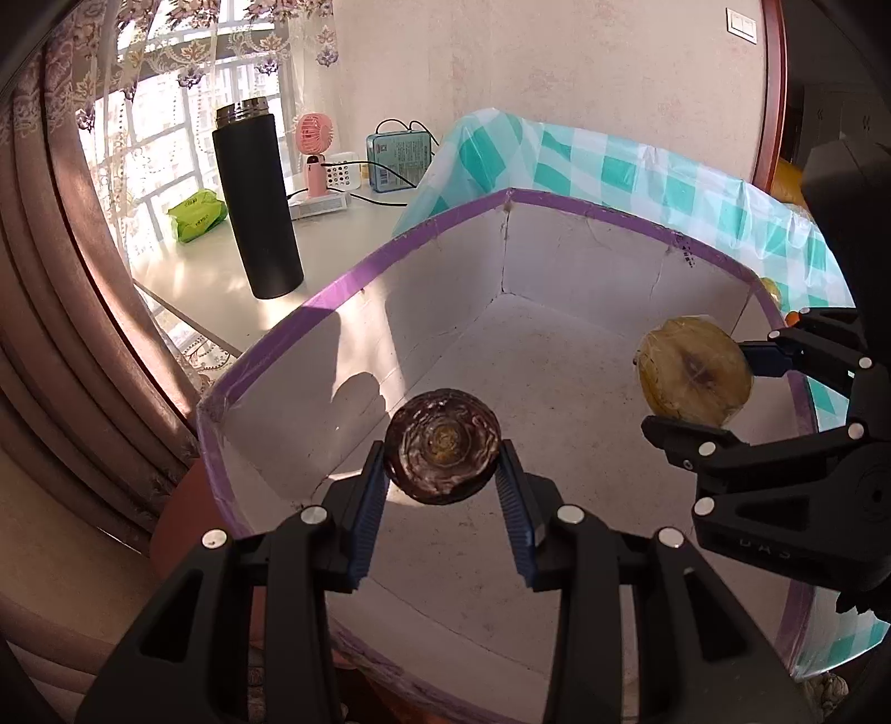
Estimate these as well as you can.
### Leaving out the nearer of the black flask and the dark round fruit at (444, 438) to the camera, is the black flask the one left?
Yes.

### Would a robot be mistaken if it reported that the black flask appears right of the dark round fruit at (444, 438) in the camera image?
Yes.

### Scrolling through this picture from its lower end, which of the pink fan or the dark round fruit at (444, 438) do you come across first?
The dark round fruit.

### The gripper is over the dark round fruit at (444, 438) and must go to the black flask. Which way across the image should it move, left or right?
Left.

### With only the camera's flash lighting them and equally reflective surfaces, which should I tell someone will look dimmer, the pink fan or the dark round fruit at (444, 438)?
The pink fan.

### Scanning upward from the bottom edge of the image, which of the dark round fruit at (444, 438) or the black flask do you hit last?
The black flask.

